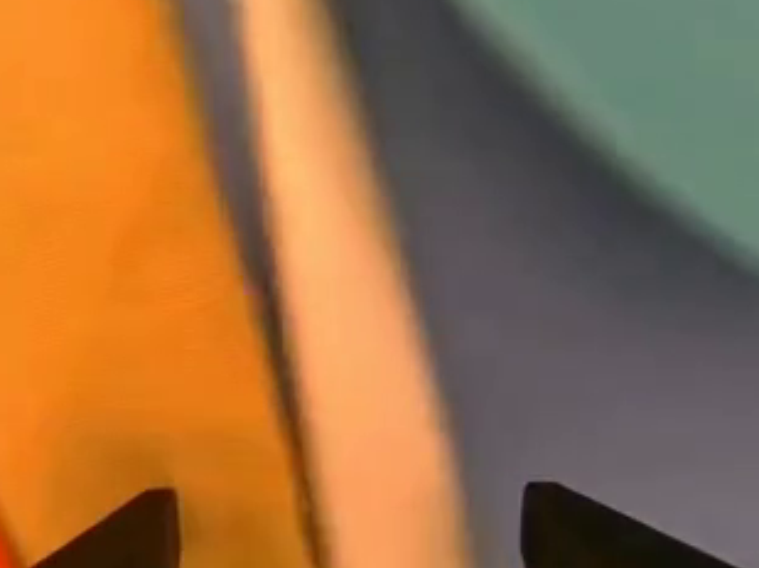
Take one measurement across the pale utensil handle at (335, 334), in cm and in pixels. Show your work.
Real size ≈ 2.0 cm
Opposite edges: (285, 344), (418, 318)
Size in the image = √((418 - 285)² + (344 - 318)²) = 136 px
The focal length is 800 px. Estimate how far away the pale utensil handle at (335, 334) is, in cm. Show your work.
Depth = focal length × real size / size in the image = 800 × 2.0 / 136 = 11.8 cm
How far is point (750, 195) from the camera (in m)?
0.11
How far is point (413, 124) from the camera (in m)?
0.11
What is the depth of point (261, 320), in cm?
11.3
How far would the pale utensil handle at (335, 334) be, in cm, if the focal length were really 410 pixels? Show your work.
Depth = focal length × real size / size in the image = 410 × 2.0 / 136 = 6.0 cm
